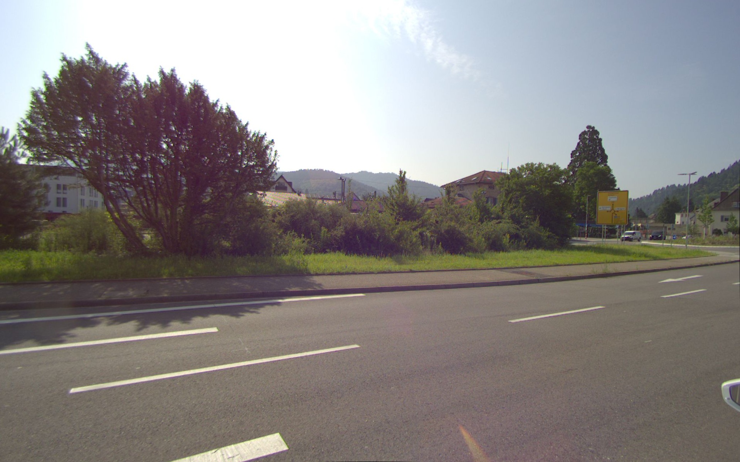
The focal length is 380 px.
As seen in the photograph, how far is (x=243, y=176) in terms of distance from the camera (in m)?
13.5

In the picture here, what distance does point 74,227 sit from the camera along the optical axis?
1295 centimetres

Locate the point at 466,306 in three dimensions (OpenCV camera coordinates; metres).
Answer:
(1.95, 1.45, 7.91)

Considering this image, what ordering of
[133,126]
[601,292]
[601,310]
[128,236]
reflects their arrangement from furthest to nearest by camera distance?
[128,236], [133,126], [601,292], [601,310]

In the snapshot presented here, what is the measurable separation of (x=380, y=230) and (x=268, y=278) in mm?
6959

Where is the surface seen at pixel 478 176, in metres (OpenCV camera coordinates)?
(16.94, -8.85, 61.10)

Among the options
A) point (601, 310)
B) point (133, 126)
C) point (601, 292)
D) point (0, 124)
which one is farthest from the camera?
point (0, 124)

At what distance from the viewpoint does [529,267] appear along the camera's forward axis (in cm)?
1486

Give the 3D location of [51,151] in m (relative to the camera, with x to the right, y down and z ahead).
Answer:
(-8.59, -2.11, 10.16)

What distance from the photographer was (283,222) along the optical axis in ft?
50.5

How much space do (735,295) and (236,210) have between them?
15976 mm

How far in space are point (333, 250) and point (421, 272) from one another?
14.4 ft

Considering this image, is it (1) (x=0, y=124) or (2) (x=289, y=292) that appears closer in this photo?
(2) (x=289, y=292)

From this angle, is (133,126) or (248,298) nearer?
(248,298)

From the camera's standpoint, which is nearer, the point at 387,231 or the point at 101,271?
the point at 101,271

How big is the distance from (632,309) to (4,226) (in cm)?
1805

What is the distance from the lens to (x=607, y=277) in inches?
550

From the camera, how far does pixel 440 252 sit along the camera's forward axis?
55.6 feet

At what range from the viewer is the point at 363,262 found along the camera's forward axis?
1270 centimetres

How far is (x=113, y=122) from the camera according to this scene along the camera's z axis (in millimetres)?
10759

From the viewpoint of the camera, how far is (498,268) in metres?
13.9

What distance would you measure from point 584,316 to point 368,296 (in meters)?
4.36

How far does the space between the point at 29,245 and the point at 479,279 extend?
14342 millimetres
